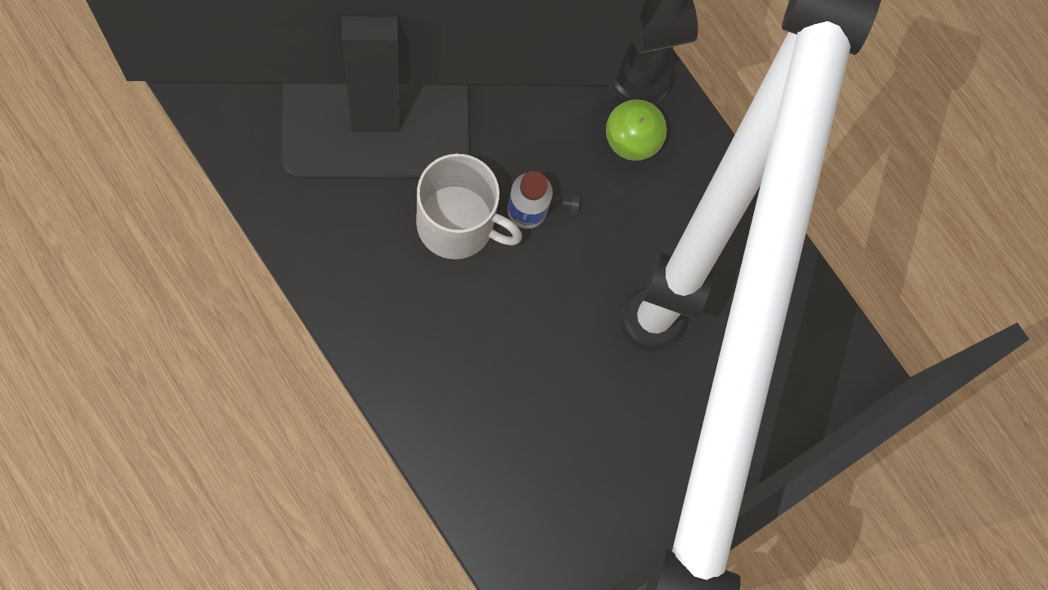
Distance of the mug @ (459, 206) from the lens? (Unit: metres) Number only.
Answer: 1.68
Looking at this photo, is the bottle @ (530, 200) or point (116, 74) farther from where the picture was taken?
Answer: point (116, 74)
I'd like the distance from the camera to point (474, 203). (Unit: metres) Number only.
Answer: 1.69
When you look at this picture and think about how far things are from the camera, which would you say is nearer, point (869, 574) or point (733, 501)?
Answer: point (733, 501)
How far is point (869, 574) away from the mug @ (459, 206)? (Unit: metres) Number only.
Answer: 1.19
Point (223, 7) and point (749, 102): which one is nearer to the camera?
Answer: point (223, 7)
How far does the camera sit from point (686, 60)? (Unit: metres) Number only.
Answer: 2.66
